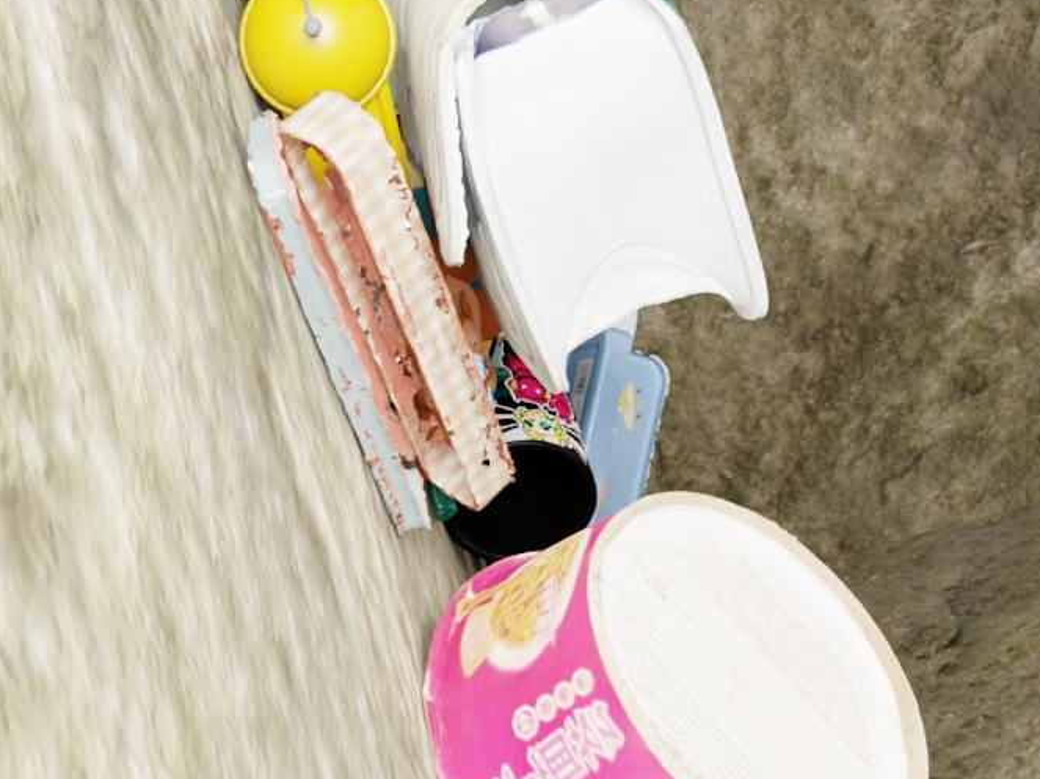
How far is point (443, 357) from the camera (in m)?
0.637
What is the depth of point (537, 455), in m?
0.755
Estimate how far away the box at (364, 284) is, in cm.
49.7
